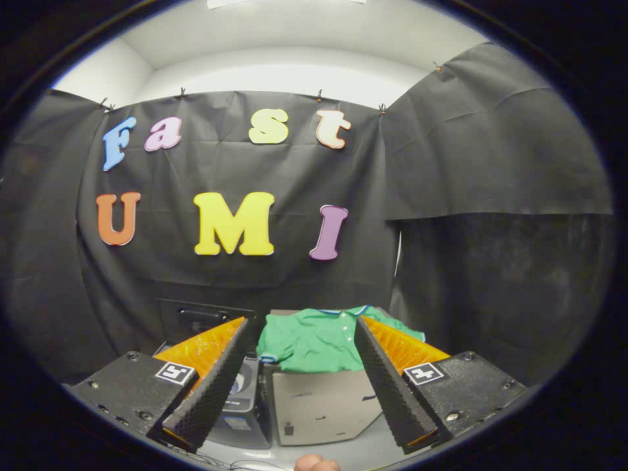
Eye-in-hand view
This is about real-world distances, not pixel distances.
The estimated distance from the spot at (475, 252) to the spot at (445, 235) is 155mm.
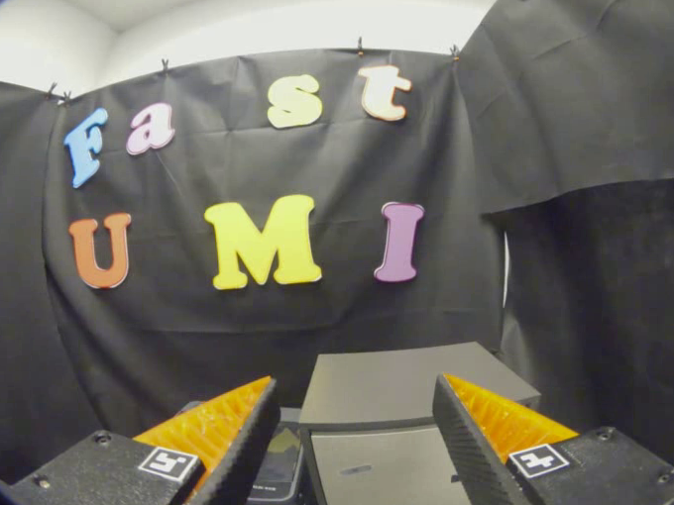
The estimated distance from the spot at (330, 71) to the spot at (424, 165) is 522mm.
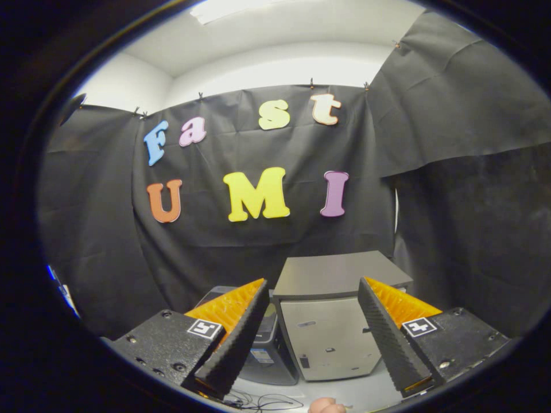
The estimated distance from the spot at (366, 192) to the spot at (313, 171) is 329mm.
